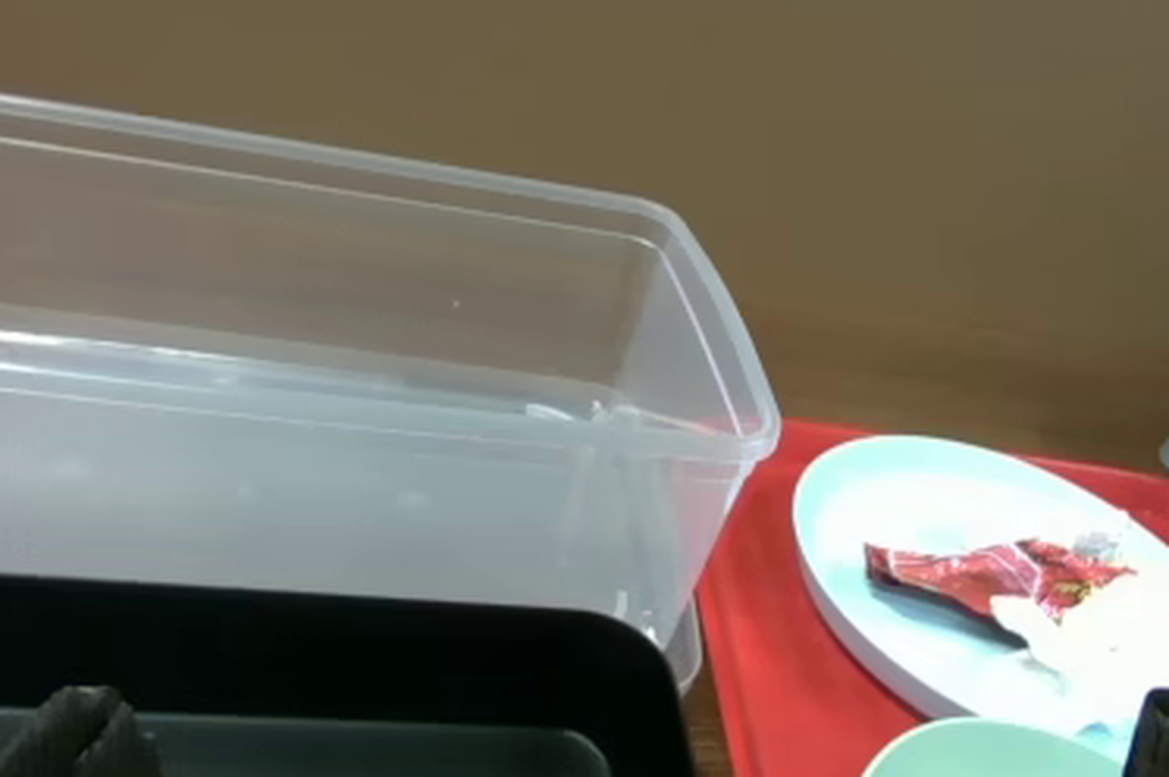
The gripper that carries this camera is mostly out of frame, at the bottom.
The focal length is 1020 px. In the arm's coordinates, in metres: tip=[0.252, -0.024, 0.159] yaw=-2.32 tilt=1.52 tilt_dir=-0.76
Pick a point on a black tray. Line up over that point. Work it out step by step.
Black tray: at (264, 753)
Spot straight below the gripper: below the image
Error right in the image ≈ -0.066 m
Error up in the image ≈ 0.126 m
Image right, in the arm's axes = (cos(yaw), sin(yaw)) = (cos(-2.32), sin(-2.32)) = (-0.681, -0.732)
Image up, in the arm's axes = (-sin(yaw), cos(yaw)) = (0.732, -0.681)
Move = error right × image right + error up × image up = -0.066 × (-0.681, -0.732) + 0.126 × (0.732, -0.681) = (0.137, -0.037) m
Target = tip + move = (0.252, -0.024) + (0.137, -0.037) = (0.389, -0.061) m
Length of the move = √(0.137² + (-0.037)²) = 0.142 m
Lined up to begin with (within 0.02 m)? 0.142 ≥ 0.02, so no
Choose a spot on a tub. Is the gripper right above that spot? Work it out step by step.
Tub: at (202, 352)
Spot straight below the gripper: below the image
Error right in the image ≈ -0.154 m
Error up in the image ≈ 0.313 m
Image right, in the arm's axes = (cos(yaw), sin(yaw)) = (cos(-2.32), sin(-2.32)) = (-0.681, -0.732)
Image up, in the arm's axes = (-sin(yaw), cos(yaw)) = (0.732, -0.681)
Move = error right × image right + error up × image up = -0.154 × (-0.681, -0.732) + 0.313 × (0.732, -0.681) = (0.334, -0.100) m
Target = tip + move = (0.252, -0.024) + (0.334, -0.100) = (0.586, -0.124) m
Length of the move = √(0.334² + (-0.100)²) = 0.349 m
Lined up (within 0.02 m)? 0.349 ≥ 0.02, so no
